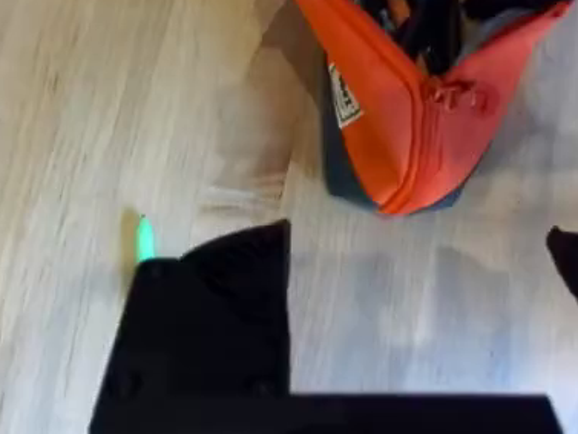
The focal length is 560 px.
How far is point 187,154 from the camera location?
335 mm

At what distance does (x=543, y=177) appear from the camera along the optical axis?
1.122ft

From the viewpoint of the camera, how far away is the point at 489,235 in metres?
0.335

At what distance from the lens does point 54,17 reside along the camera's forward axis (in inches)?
13.54

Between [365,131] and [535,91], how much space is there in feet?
0.447

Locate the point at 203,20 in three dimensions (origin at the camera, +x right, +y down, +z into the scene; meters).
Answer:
(-0.054, -0.123, 0.347)

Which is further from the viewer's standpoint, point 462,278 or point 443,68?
point 462,278

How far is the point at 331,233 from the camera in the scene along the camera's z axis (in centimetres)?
33.1

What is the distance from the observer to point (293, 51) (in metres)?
0.347

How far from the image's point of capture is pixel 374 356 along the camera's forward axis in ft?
1.057

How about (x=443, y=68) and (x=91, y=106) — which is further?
(x=91, y=106)

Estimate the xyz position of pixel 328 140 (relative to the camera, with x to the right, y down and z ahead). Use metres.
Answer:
(0.024, -0.047, 0.339)

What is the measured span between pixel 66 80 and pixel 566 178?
312mm

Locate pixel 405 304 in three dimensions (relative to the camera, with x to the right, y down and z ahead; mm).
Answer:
(68, 51, 327)

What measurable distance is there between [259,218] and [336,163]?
2.25 inches

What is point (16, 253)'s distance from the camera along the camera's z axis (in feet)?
1.059

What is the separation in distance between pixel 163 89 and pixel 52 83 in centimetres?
6.6

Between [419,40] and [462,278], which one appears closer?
[419,40]

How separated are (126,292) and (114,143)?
3.49 inches

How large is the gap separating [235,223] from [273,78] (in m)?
0.093

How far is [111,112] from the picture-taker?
1.104 ft
